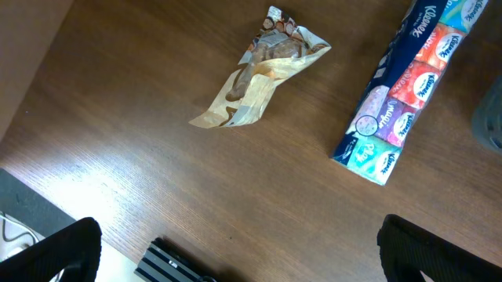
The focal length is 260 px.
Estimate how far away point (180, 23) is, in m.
0.429
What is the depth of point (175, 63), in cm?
42.8
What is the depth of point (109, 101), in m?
0.445
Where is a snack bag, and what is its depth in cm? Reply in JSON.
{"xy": [285, 49], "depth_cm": 33.8}
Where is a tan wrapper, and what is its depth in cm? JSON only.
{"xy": [241, 110], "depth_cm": 32.7}
